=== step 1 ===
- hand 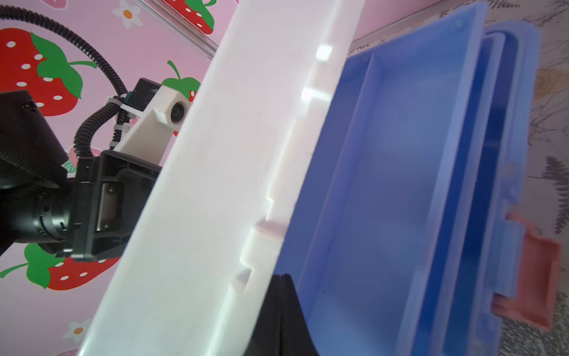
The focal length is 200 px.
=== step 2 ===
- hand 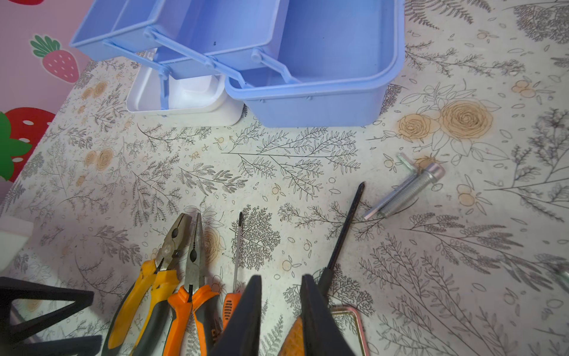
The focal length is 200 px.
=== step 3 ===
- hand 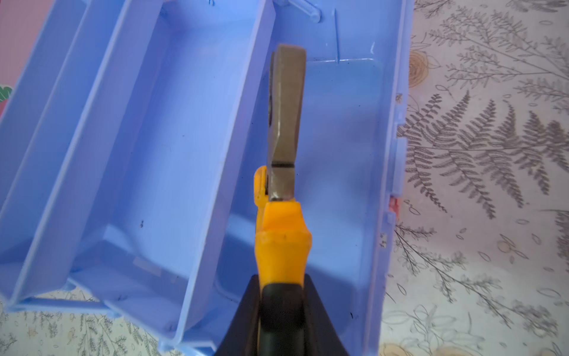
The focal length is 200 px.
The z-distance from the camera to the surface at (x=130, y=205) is 15.9 cm.
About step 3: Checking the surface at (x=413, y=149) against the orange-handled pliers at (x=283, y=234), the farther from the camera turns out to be the surface at (x=413, y=149).
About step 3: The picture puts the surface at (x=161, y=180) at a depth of 15.3 cm.
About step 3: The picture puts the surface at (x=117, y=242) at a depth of 15.6 cm.
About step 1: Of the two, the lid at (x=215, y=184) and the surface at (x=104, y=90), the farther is the surface at (x=104, y=90).
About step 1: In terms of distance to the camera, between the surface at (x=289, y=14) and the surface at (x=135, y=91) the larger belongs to the surface at (x=135, y=91).
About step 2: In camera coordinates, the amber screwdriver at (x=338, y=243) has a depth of 18.1 cm.
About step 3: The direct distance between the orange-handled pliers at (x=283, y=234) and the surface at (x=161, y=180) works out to 12.4 cm.
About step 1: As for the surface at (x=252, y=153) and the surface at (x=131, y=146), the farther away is the surface at (x=131, y=146).
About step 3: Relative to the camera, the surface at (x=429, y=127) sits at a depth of 17.8 cm.
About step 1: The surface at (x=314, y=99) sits 7.2 cm from the camera.
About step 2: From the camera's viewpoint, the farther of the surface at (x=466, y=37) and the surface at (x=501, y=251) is the surface at (x=466, y=37).
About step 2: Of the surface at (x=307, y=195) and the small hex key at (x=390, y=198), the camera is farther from the surface at (x=307, y=195).
